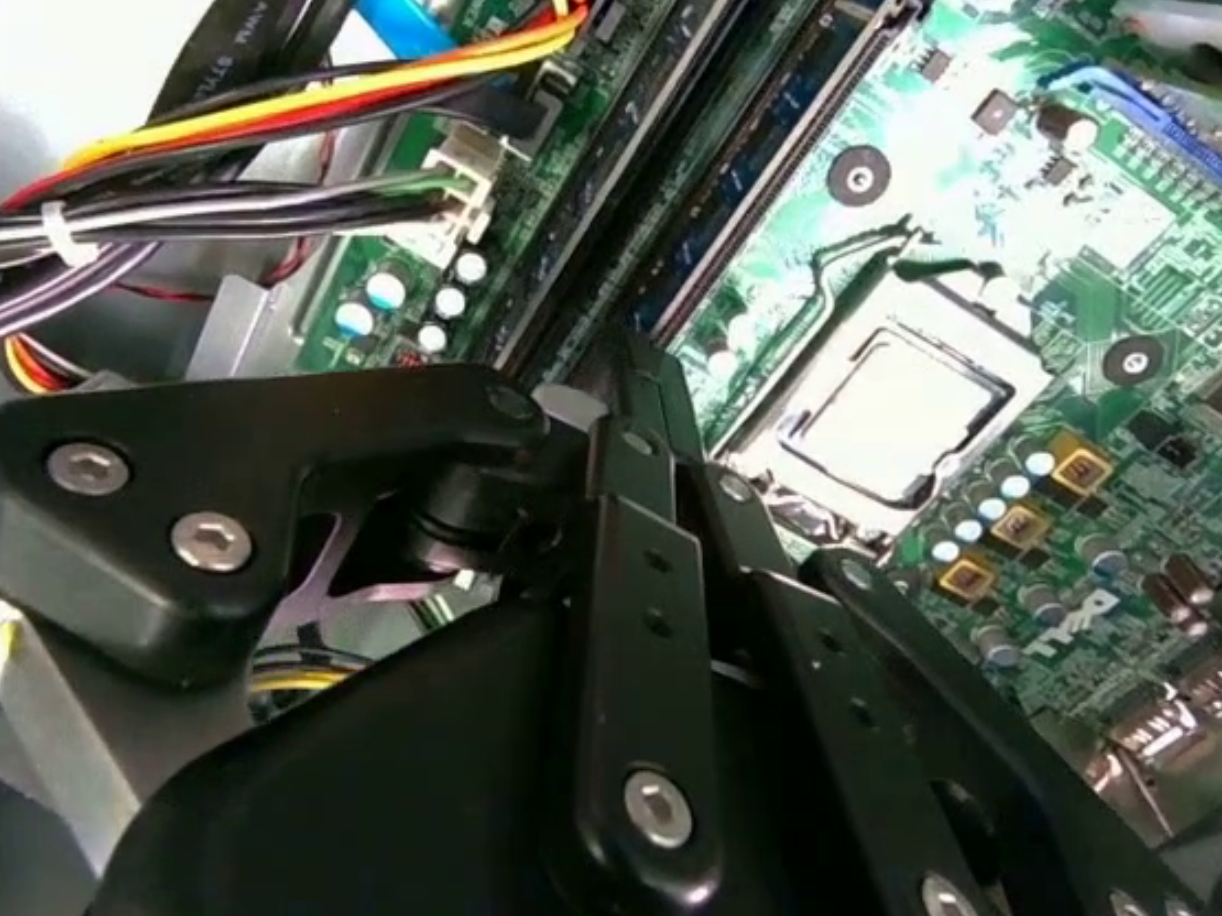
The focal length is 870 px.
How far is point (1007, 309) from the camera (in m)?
0.18
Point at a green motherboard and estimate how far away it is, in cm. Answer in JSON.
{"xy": [1135, 465], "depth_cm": 19.8}
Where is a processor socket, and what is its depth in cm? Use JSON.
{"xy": [875, 415], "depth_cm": 18.9}
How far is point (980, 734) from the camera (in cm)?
9.7
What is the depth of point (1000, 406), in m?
0.19
